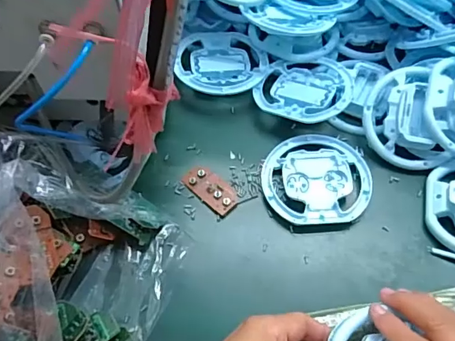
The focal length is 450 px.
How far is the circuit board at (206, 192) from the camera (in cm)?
44.6
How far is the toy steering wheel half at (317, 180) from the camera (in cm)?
45.2
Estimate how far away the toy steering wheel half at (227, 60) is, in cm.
51.4
